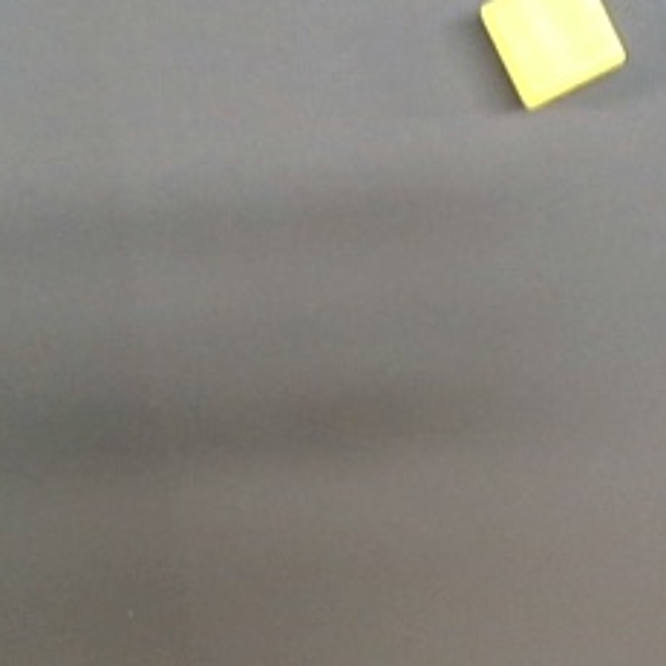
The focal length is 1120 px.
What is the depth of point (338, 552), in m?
0.613
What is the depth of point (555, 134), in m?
0.545
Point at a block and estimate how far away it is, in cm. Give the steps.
Position in the image: (555, 30)
Edges: (501, 60), (604, 8)
Size in pixels = √((604 - 501)² + (60 - 8)²) = 115 px
Actual size ≈ 5.1 cm
Distance from the camera = focal length · actual size / size in pixels = 1120 · 5.1 / 115 = 49.7 cm
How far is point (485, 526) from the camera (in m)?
0.605
